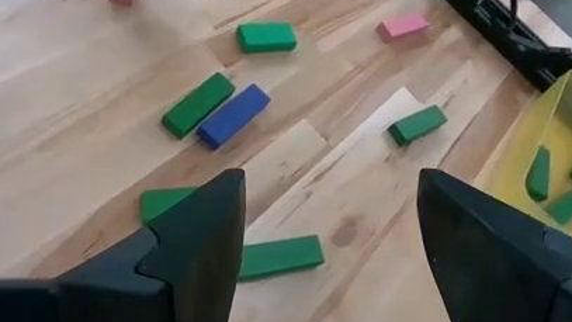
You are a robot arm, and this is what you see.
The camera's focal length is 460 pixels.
Question: What is the Euclidean distance from the gripper fingertips to the small blue block near <243, 107>? (Unit: cm) Just the number.
Answer: 32.9

Question: Would a move to the left bring the gripper in line with the green block near <203, 100>? Reply YES or NO.
Answer: YES

